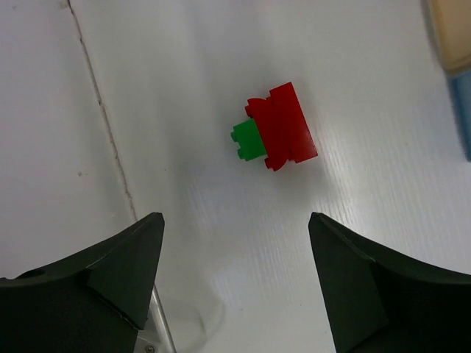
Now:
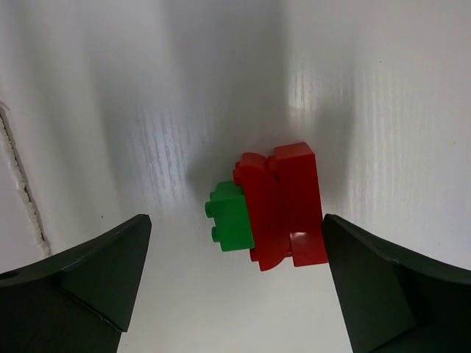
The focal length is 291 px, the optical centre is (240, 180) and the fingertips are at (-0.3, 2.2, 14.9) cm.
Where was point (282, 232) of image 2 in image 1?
[284, 141]
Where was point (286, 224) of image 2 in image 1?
[284, 135]
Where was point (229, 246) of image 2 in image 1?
[250, 157]
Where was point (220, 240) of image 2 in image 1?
[244, 156]
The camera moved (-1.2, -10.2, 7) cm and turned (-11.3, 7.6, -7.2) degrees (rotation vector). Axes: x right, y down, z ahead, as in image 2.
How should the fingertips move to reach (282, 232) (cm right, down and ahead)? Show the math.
Same point in image 1: (284, 141)
Lens distortion: small
Without the rotation = (284, 141) rotated by (11.3, -7.6, 7.2) degrees = (255, 85)
Shift in y = 85 - 232 = -147 px
Pixels from centre = 85 - 180 = -95 px
Depth = (focal length × move down - pixels from centre × move ahead) / shift = (291 × (-10.2) - (-95) × 7) / (-147) = (-2968.2 - (-665)) / (-147) = -2303.2 / (-147) = 15.7 cm
Right of the camera = (x - centre x) × depth / focal length = (282 - 240) × 15.7 / 291 = 2.3 cm
Down from the camera = (y - centre y) × depth / focal length = (232 - 180) × 15.7 / 291 = 2.8 cm
From the fingertips = (right, down, depth) - fingertips = (2.3, 2.8, 15.7) - (-0.3, 2.2, 14.9) = (2.6, 0.6, 0.8) cm
Is that point where the fingertips would close? maybe
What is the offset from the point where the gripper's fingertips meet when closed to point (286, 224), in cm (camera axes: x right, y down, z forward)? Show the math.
Same point in image 1: (284, 135)
Lens distortion: small
Without the rotation = (284, 135) rotated by (11.3, -7.6, 7.2) degrees = (255, 78)
Shift in y = 78 - 224 = -146 px
Pixels from centre = 78 - 180 = -102 px
Depth = (focal length × move down - pixels from centre × move ahead) / shift = (291 × (-10.2) - (-102) × 7) / (-146) = (-2968.2 - (-714)) / (-146) = -2254.2 / (-146) = 15.4 cm
Right of the camera = (x - centre x) × depth / focal length = (286 - 240) × 15.4 / 291 = 2.4 cm
Down from the camera = (y - centre y) × depth / focal length = (224 - 180) × 15.4 / 291 = 2.3 cm
From the fingertips = (right, down, depth) - fingertips = (2.4, 2.3, 15.4) - (-0.3, 2.2, 14.9) = (2.7, 0.1, 0.5) cm
Is that point where the fingertips would close? maybe
